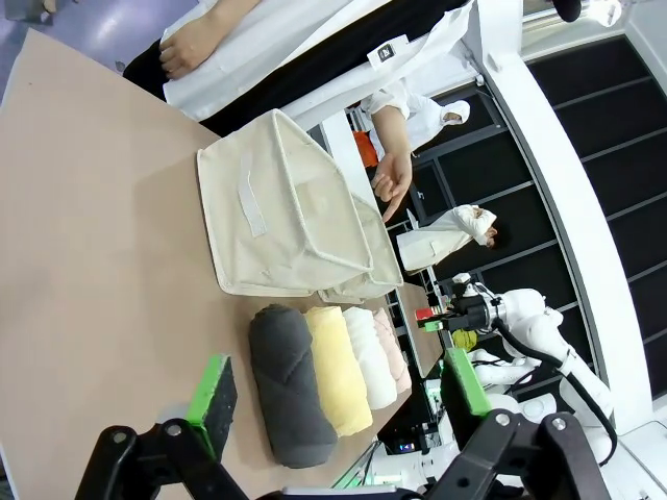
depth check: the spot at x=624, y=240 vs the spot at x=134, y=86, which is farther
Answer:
the spot at x=624, y=240
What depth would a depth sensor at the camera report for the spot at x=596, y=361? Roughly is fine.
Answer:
3.4 m
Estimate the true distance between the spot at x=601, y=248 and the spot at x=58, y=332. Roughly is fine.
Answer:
4.3 m
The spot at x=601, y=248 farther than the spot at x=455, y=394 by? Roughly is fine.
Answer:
3.2 m
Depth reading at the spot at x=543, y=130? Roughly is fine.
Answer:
3.6 m
